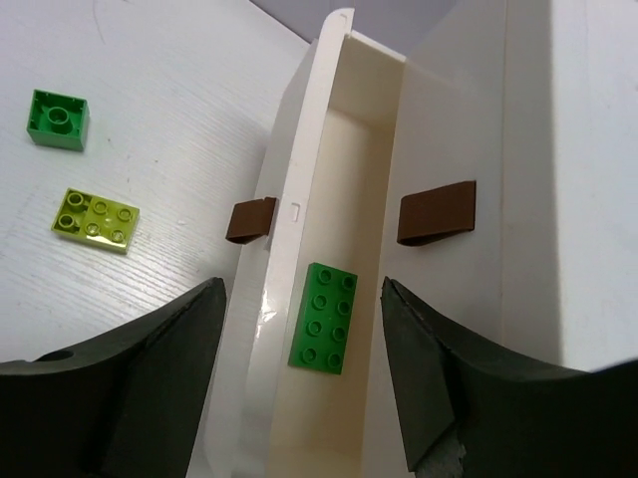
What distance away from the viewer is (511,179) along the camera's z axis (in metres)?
0.13

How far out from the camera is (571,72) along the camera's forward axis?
132 millimetres

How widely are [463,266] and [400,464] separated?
81mm

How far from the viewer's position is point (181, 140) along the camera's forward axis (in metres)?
0.32

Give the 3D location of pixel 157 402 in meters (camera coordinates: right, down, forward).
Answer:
(-0.037, 0.036, 0.088)

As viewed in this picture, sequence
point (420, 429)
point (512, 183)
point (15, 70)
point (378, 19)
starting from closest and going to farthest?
point (420, 429) → point (512, 183) → point (15, 70) → point (378, 19)

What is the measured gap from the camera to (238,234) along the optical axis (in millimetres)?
205

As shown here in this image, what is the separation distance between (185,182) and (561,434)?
31.3 centimetres

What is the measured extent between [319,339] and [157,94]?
0.24m

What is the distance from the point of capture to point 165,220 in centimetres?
30.5

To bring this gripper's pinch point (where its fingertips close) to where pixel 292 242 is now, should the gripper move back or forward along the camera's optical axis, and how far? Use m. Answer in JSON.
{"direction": "forward", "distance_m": 0.034}

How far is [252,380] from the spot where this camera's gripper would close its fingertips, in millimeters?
48

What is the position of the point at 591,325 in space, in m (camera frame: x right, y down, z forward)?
(0.076, 0.022, 0.108)

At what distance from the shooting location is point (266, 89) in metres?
0.37

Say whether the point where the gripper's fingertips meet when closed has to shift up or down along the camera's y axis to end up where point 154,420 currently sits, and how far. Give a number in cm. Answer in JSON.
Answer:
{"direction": "down", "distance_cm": 2.3}

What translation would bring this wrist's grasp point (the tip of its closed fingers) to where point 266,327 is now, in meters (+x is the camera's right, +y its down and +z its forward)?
(-0.017, 0.019, 0.021)

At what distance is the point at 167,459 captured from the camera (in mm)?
95

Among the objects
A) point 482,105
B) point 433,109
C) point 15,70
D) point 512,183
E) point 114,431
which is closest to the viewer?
point 114,431

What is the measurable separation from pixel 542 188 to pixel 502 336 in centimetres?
4.7

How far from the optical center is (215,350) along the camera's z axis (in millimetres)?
137

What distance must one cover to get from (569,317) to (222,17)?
0.39 m

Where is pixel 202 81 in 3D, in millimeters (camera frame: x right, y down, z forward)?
(-103, -145, 343)

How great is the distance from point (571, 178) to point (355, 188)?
6.31 inches

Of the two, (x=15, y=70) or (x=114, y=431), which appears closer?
(x=114, y=431)

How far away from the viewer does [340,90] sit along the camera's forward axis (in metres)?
0.26

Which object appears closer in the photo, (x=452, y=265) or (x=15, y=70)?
(x=452, y=265)

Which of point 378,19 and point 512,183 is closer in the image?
point 512,183
